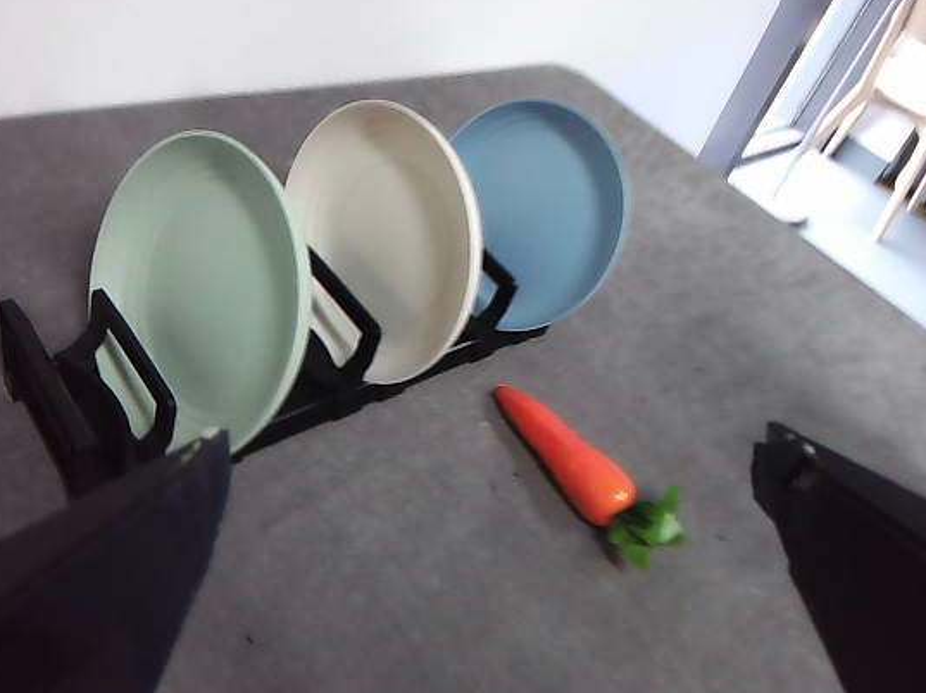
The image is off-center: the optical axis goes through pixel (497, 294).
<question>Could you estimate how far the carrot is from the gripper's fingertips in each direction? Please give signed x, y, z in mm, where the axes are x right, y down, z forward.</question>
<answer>68, 106, 421</answer>
